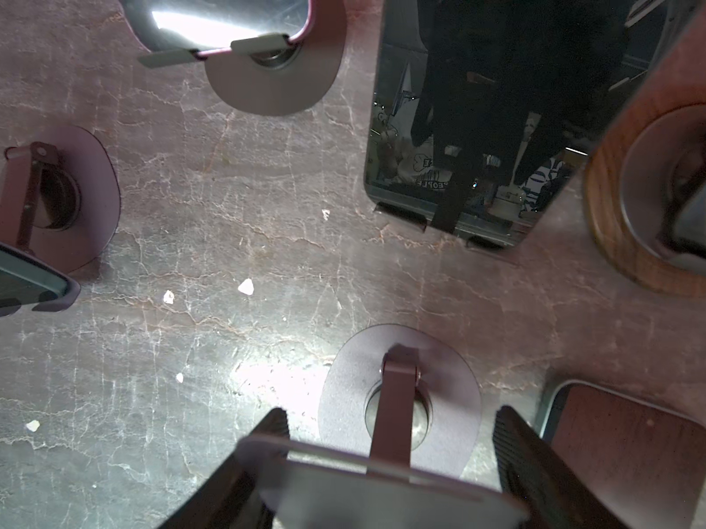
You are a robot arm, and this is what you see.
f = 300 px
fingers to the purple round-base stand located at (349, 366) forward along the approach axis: 6cm
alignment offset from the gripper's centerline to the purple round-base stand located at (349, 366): left 2cm, down 3cm
